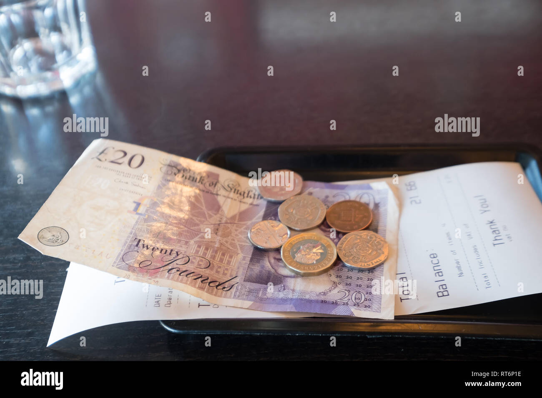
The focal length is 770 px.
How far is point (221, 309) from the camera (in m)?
0.292
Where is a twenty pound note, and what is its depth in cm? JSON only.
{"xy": [200, 233], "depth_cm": 32.1}
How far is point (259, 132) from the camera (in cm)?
39.8
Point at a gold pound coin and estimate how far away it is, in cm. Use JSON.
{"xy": [309, 254], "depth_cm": 31.0}
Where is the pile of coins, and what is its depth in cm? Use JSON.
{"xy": [312, 243], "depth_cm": 31.6}
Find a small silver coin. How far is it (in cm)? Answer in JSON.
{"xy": [280, 185], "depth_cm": 34.7}
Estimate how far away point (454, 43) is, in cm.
46.4
